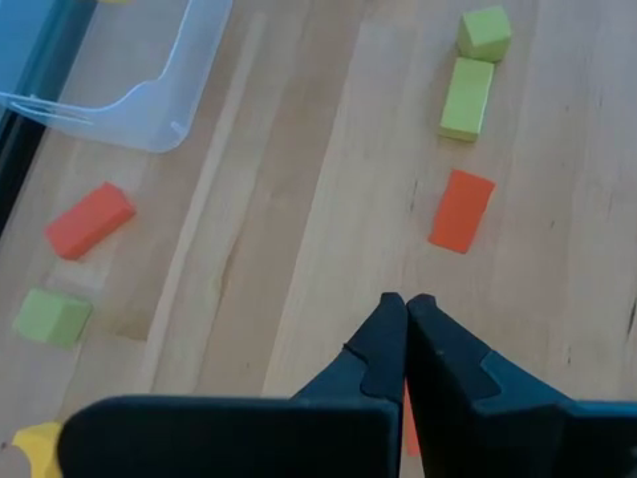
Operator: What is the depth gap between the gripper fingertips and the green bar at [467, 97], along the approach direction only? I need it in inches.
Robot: 10in.
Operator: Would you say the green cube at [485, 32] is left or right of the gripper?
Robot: Right.
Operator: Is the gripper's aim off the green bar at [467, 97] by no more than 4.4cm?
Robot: No.
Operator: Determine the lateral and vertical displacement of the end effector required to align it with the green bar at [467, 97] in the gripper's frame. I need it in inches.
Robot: 3in to the right / 2in up.
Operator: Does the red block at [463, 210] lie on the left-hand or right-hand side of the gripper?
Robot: Right.
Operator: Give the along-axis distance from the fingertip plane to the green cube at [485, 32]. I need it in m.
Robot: 0.27m.
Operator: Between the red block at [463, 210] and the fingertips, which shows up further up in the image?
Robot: The red block at [463, 210].
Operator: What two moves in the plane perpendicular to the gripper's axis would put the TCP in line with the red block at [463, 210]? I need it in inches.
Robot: 2in to the right / 1in down.
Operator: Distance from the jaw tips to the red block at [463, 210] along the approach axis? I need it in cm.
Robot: 20cm.
